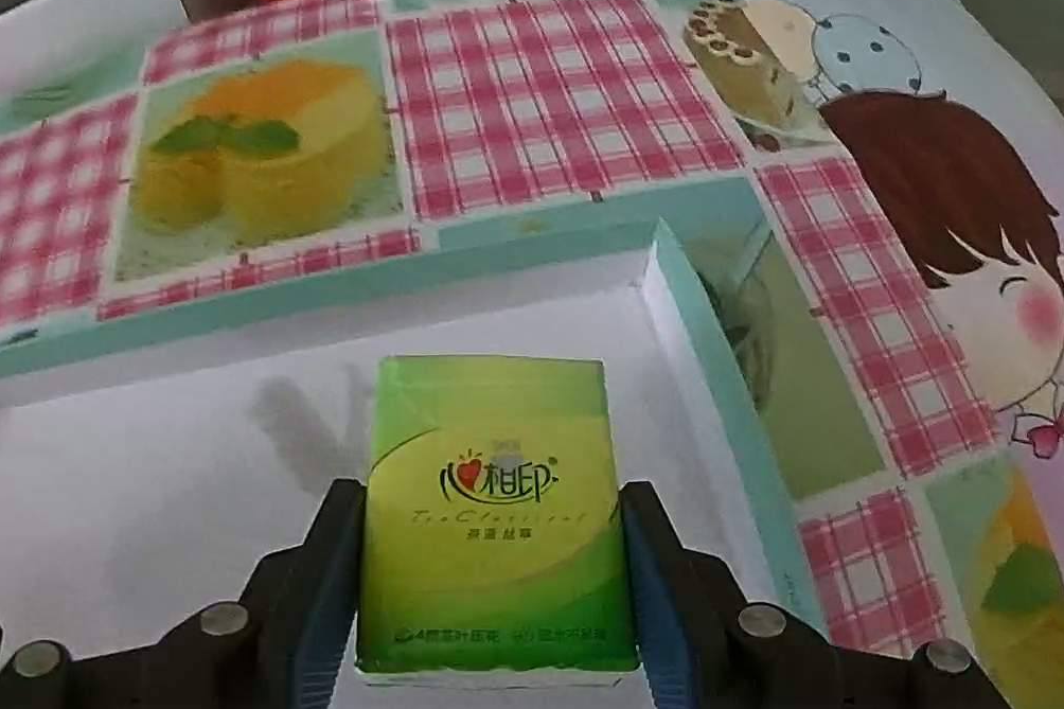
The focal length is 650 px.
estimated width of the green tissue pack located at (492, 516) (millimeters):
44
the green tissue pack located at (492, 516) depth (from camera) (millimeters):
106
